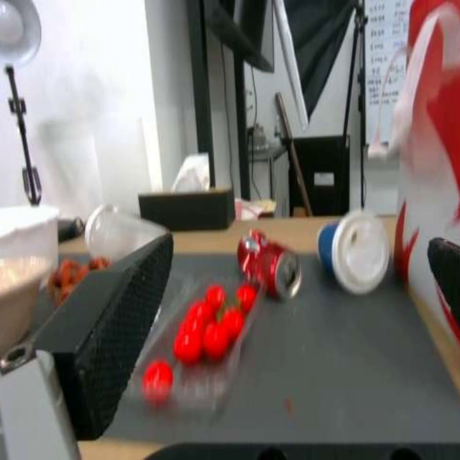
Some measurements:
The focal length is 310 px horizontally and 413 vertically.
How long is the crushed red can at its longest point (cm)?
12.4cm
